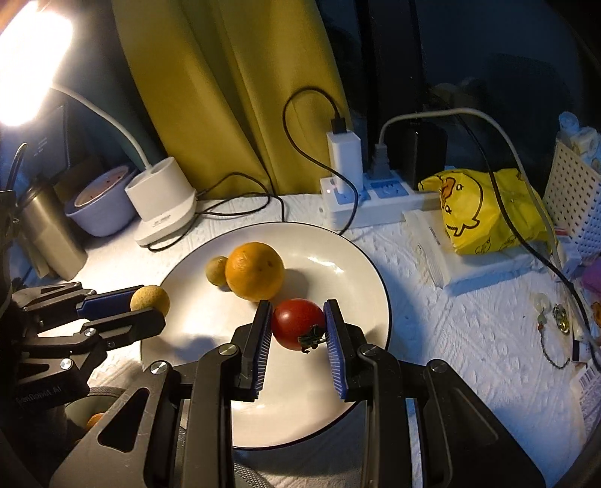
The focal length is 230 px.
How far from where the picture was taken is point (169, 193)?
10.96 inches

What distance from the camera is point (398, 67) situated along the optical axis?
19.5 cm

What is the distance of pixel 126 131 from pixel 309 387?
0.343 metres

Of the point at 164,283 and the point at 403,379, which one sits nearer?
the point at 403,379

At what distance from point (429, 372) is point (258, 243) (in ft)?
0.438

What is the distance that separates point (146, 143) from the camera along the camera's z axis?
25.6 cm

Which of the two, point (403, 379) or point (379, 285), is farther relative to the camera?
point (379, 285)

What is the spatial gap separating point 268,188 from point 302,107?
0.128 meters

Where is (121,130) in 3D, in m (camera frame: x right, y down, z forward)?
(-0.229, -0.151, 0.207)

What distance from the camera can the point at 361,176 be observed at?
0.717 feet

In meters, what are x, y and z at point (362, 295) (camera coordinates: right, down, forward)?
(0.043, 0.033, 0.148)

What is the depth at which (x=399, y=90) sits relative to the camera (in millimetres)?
215

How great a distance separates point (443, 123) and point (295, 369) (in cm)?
38.9

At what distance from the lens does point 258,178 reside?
0.304 metres

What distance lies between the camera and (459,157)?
0.999 feet

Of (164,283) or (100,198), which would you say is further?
(100,198)

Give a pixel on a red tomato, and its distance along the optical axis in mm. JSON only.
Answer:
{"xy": [296, 323], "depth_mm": 104}

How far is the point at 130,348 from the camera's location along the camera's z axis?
156mm
